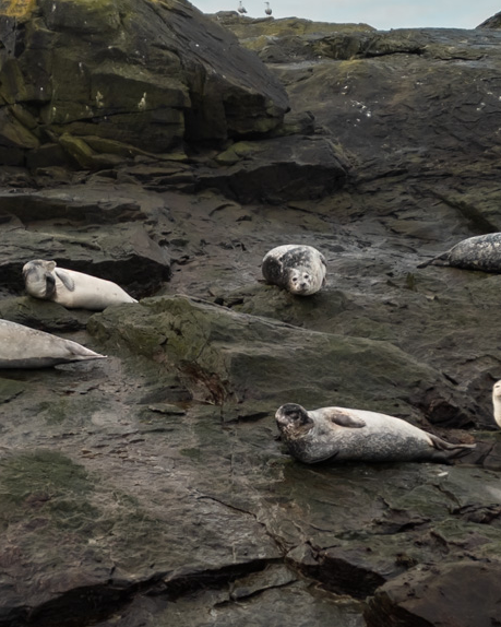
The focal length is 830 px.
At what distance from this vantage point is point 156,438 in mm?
6101

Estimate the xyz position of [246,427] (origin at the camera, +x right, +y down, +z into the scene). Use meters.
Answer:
(-0.03, 0.88, 6.37)

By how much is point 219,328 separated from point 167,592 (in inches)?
130

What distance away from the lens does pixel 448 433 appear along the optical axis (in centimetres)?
661

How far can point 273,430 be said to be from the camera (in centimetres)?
631

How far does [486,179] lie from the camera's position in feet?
46.6

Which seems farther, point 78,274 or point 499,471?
point 78,274

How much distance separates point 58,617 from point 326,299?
5480 mm

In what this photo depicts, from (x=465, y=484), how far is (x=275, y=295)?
4287 millimetres

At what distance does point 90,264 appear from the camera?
10.1 metres

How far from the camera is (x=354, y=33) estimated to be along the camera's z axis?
22.1 meters

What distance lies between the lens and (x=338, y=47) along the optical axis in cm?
2058

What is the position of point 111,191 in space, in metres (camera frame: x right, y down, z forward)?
(-2.05, -1.81, 12.72)

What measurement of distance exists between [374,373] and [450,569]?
10.8ft

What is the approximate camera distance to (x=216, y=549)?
477cm

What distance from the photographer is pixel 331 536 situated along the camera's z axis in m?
4.80

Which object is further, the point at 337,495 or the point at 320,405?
the point at 320,405

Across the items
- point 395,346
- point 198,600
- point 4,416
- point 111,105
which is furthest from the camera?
point 111,105

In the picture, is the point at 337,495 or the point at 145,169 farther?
the point at 145,169

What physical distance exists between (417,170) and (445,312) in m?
6.48

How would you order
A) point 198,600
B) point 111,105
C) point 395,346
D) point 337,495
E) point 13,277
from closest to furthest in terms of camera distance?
point 198,600 → point 337,495 → point 395,346 → point 13,277 → point 111,105

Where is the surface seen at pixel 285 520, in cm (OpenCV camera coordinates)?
(22, 128, 507)

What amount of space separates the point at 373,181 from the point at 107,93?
4.70 meters
